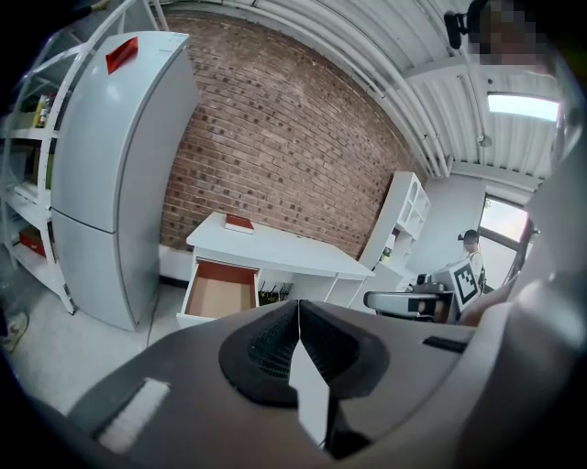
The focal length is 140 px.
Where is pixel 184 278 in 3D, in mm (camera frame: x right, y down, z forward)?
(-991, 400, 1003)

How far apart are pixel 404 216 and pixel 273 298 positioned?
188.4 centimetres

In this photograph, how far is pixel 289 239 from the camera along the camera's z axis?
3.573ft

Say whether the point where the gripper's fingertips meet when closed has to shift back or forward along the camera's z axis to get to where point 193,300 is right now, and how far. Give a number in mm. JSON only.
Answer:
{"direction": "forward", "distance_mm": 394}

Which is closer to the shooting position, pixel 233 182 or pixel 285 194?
pixel 233 182

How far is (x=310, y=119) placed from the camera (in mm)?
1031

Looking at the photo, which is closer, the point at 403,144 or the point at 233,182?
the point at 233,182

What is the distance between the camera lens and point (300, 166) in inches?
45.19

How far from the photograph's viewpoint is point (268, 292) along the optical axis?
1.346 metres

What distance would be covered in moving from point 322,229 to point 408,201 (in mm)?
1196

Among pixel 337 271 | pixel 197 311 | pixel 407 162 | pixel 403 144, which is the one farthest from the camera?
pixel 407 162

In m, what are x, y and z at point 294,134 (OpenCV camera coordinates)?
(-0.016, -0.843, 1.034)

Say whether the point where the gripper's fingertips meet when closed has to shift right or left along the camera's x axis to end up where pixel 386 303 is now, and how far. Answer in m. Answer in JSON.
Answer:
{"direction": "right", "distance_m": 0.121}

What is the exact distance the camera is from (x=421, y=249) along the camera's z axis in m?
1.922

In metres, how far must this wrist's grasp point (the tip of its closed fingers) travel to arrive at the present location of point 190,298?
0.604

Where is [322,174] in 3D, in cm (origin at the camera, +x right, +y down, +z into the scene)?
(24.5, -56.0, 125.3)

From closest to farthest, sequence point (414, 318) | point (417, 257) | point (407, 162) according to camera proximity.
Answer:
point (414, 318) → point (407, 162) → point (417, 257)

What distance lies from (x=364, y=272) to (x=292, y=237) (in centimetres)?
66.6

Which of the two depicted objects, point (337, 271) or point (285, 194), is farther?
point (285, 194)

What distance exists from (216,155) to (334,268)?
116.2 cm

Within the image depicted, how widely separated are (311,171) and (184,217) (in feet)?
3.744

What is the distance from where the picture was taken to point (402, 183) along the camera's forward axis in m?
1.479

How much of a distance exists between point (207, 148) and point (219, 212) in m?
0.501

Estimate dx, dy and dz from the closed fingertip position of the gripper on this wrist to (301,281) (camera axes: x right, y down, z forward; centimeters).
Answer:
(3.6, 41.9, 118.9)

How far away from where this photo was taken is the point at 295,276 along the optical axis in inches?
53.38

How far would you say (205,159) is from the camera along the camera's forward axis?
0.849 metres

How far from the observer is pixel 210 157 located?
0.856 m
